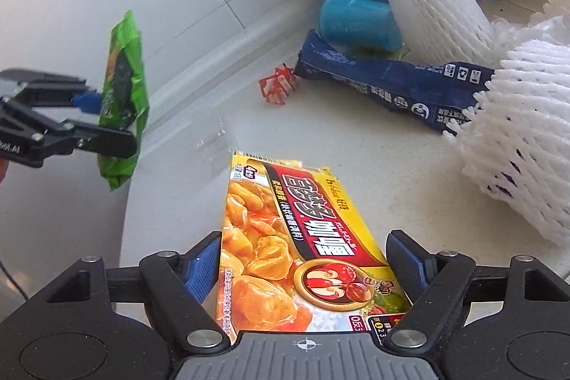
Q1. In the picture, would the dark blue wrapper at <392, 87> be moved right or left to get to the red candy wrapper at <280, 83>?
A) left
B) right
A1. A

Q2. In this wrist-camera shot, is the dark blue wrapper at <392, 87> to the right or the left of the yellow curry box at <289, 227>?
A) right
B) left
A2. A

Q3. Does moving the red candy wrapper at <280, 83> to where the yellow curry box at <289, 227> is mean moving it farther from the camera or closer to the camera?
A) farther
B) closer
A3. B

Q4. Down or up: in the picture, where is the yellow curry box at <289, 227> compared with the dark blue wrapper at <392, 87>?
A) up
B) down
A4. B

